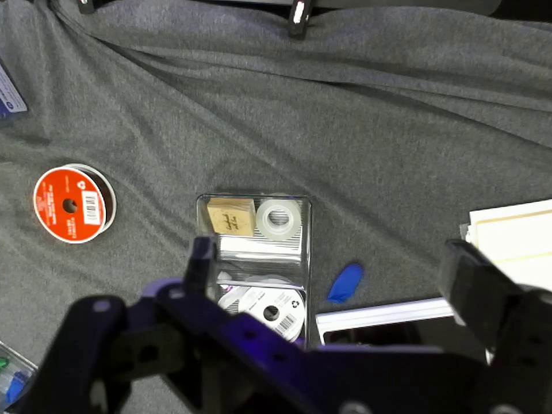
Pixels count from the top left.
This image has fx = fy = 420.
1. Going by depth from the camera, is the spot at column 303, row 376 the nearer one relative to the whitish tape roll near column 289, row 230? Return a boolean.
True
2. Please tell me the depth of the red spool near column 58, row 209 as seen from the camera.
52.4 cm.
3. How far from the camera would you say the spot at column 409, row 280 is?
52.6 cm.
